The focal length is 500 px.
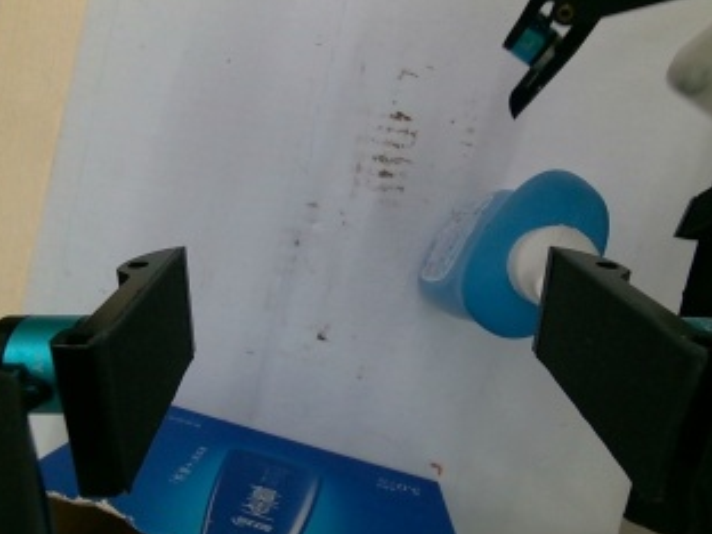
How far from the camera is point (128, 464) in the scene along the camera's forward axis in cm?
7.5

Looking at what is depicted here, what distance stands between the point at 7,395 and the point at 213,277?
33.3 centimetres

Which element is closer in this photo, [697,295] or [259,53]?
[259,53]

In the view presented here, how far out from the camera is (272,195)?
38.6 cm

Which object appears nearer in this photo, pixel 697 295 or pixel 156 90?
pixel 156 90

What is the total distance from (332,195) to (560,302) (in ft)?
0.976

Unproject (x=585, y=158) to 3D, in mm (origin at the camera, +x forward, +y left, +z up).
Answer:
(387, -173, 82)

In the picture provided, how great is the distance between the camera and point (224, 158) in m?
0.386

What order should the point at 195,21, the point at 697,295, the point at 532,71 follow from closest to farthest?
1. the point at 532,71
2. the point at 195,21
3. the point at 697,295

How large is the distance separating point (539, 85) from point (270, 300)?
0.255 m

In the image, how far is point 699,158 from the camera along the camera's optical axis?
0.387 m

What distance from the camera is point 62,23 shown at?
0.393 m

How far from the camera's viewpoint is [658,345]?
0.074 m

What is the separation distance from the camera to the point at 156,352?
0.284ft

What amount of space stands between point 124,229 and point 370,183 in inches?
7.90

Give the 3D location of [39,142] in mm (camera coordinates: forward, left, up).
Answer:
(397, 266, 105)

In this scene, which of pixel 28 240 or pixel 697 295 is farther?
pixel 697 295

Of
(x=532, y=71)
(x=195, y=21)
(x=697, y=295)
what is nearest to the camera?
(x=532, y=71)

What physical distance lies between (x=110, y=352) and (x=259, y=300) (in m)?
0.322

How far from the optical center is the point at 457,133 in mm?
385

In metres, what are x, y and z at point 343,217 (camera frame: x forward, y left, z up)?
(0.387, 0.011, 0.038)

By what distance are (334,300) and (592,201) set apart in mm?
206

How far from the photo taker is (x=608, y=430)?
8.7cm
